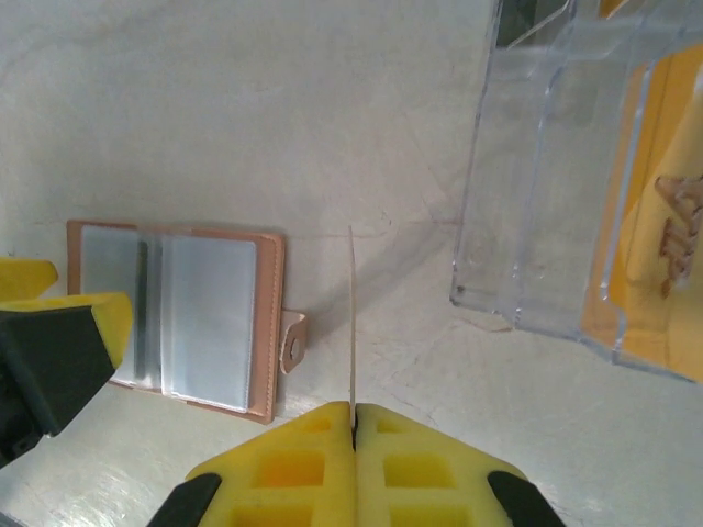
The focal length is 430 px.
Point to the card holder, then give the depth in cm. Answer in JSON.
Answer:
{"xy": [181, 318], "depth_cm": 25.9}

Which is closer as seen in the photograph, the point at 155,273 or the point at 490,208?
the point at 490,208

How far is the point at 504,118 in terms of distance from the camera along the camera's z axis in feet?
0.623

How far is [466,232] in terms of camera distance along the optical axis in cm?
19.9

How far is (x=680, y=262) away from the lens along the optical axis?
11.1cm

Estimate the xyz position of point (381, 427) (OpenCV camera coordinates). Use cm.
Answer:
(0.7, 3.0, 8.0)

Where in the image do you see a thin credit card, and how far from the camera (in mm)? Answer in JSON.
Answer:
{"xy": [353, 318], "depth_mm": 218}

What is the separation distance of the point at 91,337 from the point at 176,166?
110 millimetres

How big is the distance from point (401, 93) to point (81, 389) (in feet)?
0.660

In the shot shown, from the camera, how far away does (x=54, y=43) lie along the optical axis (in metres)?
0.283

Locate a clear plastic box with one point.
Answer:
[549, 198]

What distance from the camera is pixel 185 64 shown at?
248 mm

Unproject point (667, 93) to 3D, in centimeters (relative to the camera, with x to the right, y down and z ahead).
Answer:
(9.0, -4.8, 11.9)

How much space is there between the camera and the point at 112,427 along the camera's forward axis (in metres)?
0.286

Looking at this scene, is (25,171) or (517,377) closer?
(517,377)

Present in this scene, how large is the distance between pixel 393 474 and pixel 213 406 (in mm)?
210

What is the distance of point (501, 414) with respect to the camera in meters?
0.198

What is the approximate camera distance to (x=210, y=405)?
25.7 cm

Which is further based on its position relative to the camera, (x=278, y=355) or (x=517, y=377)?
(x=278, y=355)

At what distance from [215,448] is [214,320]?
0.078 metres
